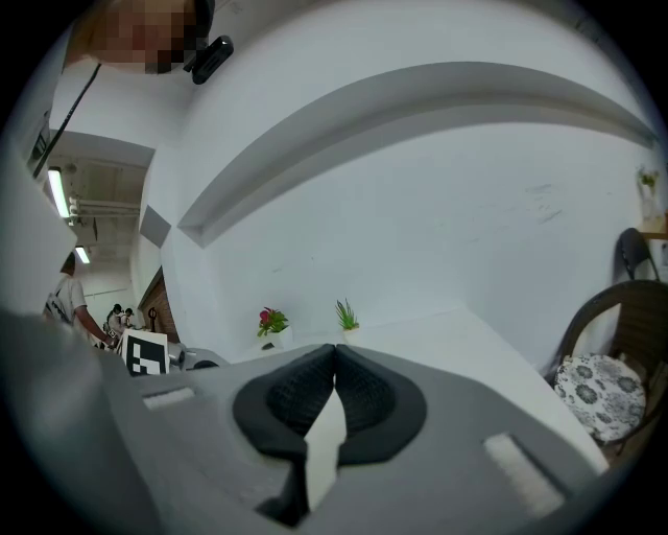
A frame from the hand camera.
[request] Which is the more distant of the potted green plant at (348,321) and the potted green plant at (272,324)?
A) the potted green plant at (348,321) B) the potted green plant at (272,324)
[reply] B
